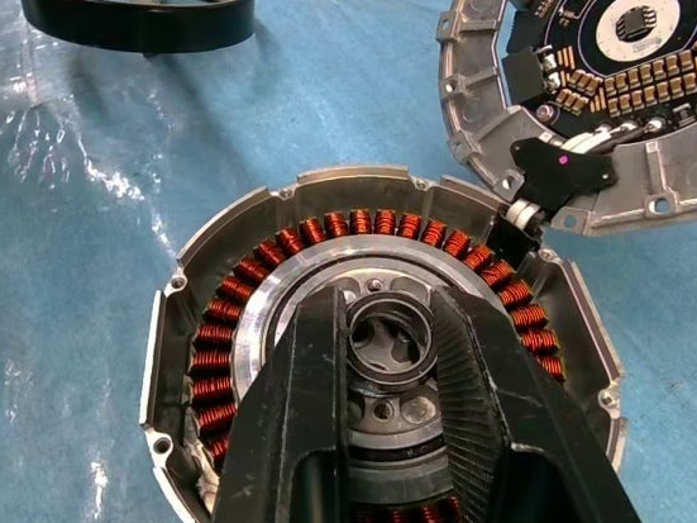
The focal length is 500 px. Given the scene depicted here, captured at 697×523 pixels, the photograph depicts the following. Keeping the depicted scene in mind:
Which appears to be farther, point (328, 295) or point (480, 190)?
point (480, 190)

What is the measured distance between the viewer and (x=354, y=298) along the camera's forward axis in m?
0.110

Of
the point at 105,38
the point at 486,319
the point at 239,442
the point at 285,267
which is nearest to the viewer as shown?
the point at 239,442

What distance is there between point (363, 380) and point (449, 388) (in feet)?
0.058

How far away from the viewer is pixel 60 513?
103 millimetres

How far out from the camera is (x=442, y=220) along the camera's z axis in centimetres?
12.7

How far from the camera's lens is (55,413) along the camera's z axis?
0.114 metres

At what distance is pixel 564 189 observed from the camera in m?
0.112

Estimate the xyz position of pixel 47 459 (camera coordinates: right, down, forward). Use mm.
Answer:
(-67, 44, 108)

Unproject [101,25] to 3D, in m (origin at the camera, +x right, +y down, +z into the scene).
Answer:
(-0.080, -0.076, 0.157)

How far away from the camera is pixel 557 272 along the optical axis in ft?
0.370

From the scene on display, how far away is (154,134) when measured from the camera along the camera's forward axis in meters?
0.168

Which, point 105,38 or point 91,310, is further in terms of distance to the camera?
point 105,38

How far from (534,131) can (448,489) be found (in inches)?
3.27

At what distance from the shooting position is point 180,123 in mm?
172

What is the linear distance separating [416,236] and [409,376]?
3.9 cm

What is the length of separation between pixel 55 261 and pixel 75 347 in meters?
0.029
